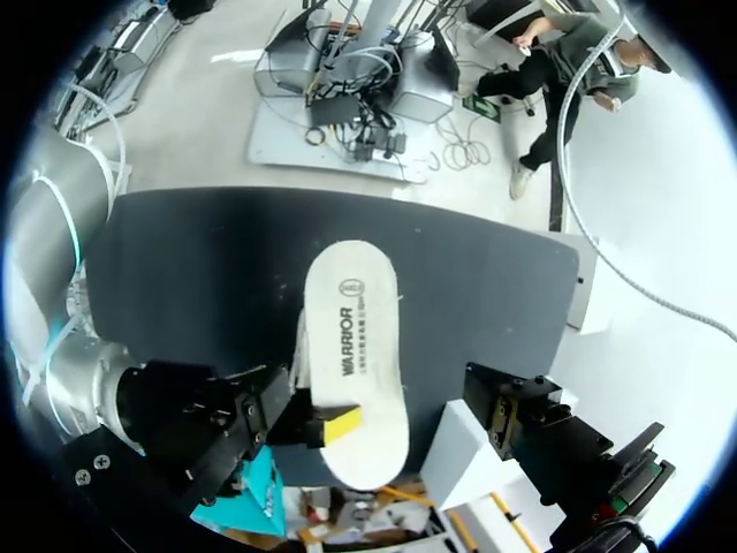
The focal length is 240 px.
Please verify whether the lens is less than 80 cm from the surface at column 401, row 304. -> yes
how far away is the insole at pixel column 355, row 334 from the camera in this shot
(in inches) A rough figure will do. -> approx. 6 in
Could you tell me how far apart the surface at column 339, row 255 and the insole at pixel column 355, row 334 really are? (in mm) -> approx. 55 mm
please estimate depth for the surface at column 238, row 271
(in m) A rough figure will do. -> approx. 0.31 m
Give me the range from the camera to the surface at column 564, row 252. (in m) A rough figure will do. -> approx. 0.47 m
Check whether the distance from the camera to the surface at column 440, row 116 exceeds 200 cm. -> no
